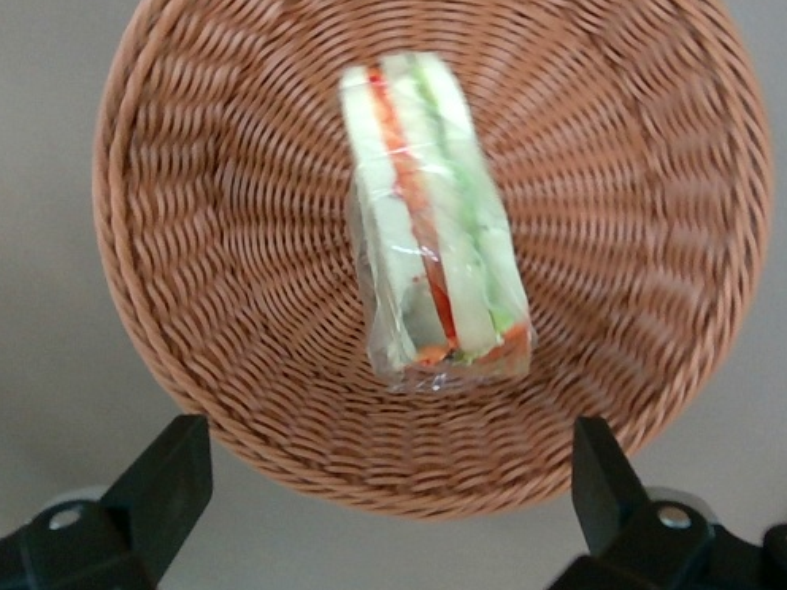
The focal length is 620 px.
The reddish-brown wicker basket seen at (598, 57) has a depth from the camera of 29.2 centimetres.
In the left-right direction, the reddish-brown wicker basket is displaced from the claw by 8.7 centimetres right.
